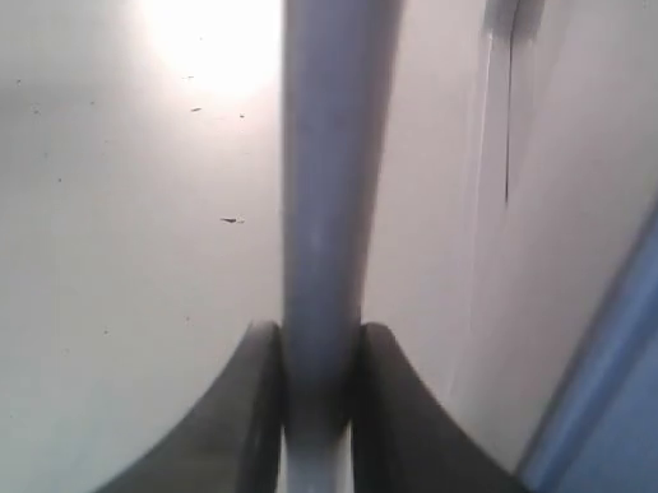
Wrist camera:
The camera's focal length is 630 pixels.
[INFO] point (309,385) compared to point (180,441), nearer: Point (180,441)
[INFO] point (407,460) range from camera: 7.7 centimetres
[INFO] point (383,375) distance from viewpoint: 9.8 centimetres
